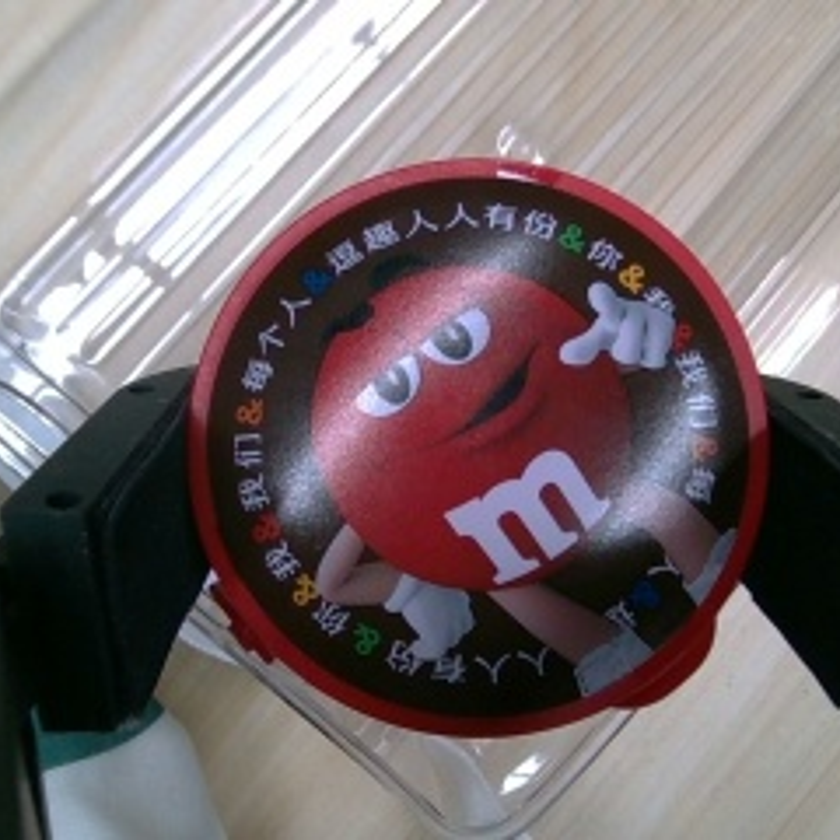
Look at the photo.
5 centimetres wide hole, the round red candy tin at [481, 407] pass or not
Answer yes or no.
No.

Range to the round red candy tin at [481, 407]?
Roughly 8.6 centimetres.

